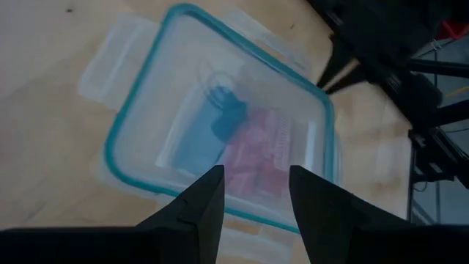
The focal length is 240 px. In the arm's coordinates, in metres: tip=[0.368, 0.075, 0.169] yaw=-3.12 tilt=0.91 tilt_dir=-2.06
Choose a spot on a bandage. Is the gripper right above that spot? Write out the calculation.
Bandage: pixel (220, 121)
Going straight down, the gripper lands at: (159, 208)
Offset right in the image ≈ 0.064 m
Offset up in the image ≈ 0.112 m
Image right, in the arm's axes = (cos(yaw), sin(yaw)) = (cos(-3.12), sin(-3.12)) = (-1.000, -0.022)
Image up, in the arm's axes = (-sin(yaw), cos(yaw)) = (0.022, -1.000)
Move = offset right · image right + offset up · image up = 0.064 · (-1.000, -0.022) + 0.112 · (0.022, -1.000) = (-0.062, -0.113) m
Goal = tip + move = (0.368, 0.075) + (-0.062, -0.113) = (0.306, -0.038) m
Length of the move = √((-0.062)² + (-0.113)²) = 0.129 m
Lined up (within 0.02 m)? 0.129 ≥ 0.02, so no
